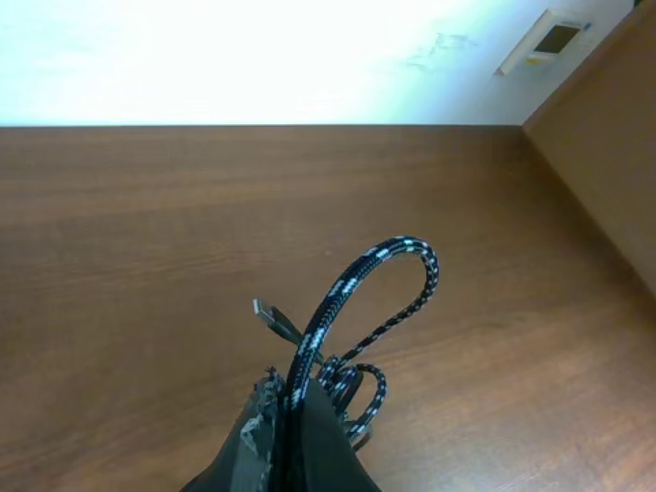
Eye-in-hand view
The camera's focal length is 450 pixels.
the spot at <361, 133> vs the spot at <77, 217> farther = the spot at <361, 133>
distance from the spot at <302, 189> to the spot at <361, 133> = 20.6 cm
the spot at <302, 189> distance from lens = 67.4 cm
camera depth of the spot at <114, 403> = 41.2 cm
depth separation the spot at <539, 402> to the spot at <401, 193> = 13.0 cm
